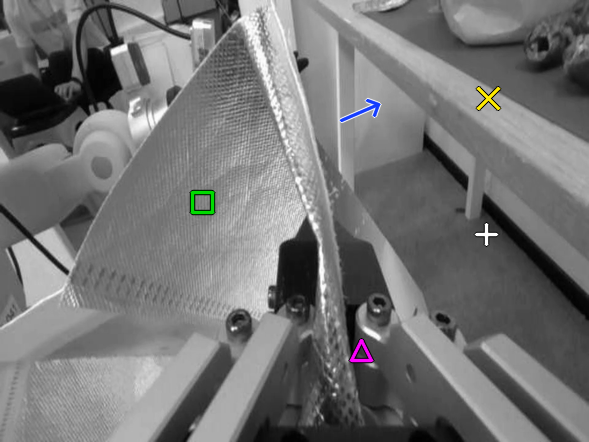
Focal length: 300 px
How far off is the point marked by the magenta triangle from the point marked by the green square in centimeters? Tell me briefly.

Somewhere around 10.9 centimetres.

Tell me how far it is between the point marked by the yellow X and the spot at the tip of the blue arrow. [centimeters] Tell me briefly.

The distance is about 126.4 centimetres.

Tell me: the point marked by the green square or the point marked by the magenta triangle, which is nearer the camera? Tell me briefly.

Going with the point marked by the magenta triangle.

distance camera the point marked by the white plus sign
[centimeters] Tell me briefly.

Its depth is about 112.6 centimetres.

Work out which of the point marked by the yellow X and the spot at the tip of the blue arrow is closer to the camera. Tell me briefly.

The nearer one is the point marked by the yellow X.

